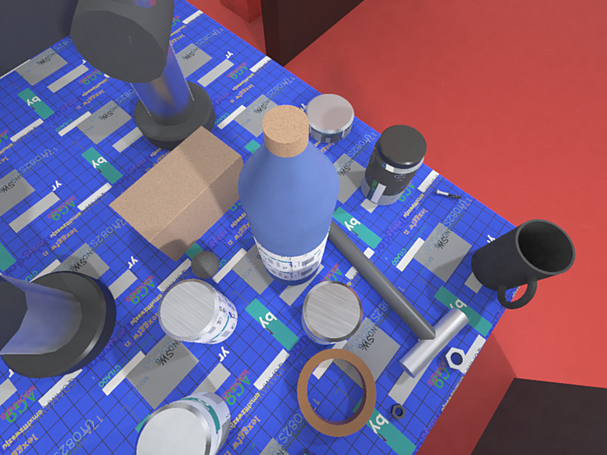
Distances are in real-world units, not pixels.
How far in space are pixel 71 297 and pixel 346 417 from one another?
1.286 feet

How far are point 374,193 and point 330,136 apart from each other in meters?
0.131

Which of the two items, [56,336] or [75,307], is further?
[75,307]

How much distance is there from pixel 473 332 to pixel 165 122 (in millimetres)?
572

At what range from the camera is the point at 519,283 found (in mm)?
432

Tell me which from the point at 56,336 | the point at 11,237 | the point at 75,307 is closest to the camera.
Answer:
the point at 56,336

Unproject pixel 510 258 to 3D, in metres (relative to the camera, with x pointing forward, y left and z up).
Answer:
(0.409, -0.261, -0.040)

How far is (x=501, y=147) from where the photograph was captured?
130.5 cm

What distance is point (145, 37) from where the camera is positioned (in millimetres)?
372

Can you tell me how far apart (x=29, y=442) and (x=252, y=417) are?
277 mm

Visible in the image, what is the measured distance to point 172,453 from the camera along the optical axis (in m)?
0.311

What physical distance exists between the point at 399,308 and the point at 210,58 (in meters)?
0.582

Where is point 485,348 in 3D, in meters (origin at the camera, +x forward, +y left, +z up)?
(1.027, -0.579, -0.384)

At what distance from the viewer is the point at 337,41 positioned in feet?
4.927

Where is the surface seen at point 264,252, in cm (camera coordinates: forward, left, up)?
(35.9, 4.3, -2.8)

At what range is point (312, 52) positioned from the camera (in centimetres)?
147.3

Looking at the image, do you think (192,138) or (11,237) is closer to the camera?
(192,138)

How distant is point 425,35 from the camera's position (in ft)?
5.009

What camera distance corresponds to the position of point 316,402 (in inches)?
16.79

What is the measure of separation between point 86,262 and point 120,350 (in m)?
0.145

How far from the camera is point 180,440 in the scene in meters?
0.315

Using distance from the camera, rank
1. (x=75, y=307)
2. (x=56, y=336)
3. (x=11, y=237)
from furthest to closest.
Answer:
(x=11, y=237)
(x=75, y=307)
(x=56, y=336)
